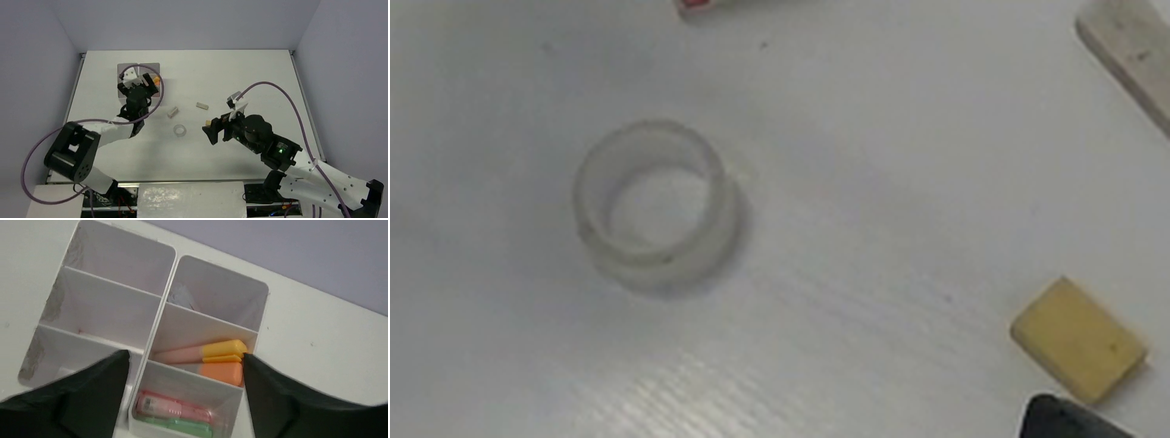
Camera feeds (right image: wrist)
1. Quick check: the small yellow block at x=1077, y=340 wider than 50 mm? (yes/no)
No
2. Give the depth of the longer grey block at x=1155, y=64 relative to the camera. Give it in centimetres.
37.2
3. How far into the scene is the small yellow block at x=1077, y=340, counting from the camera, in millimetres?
345
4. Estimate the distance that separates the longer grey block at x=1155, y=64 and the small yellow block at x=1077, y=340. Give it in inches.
3.6
